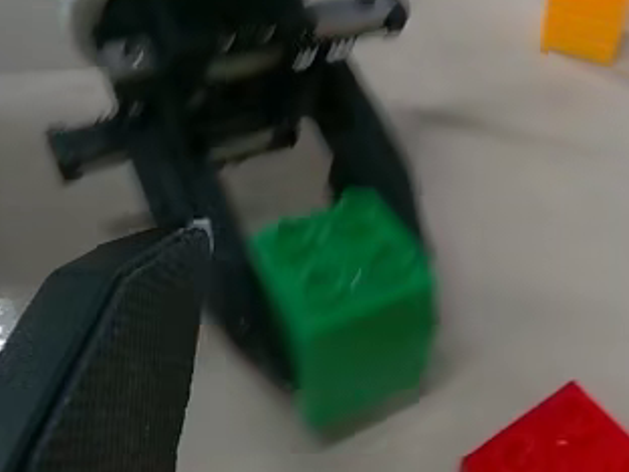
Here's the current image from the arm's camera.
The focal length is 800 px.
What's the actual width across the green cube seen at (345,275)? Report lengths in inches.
1.3 inches
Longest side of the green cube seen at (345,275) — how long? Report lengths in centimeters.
4.7 centimeters
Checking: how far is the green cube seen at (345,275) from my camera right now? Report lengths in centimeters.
17.2 centimeters
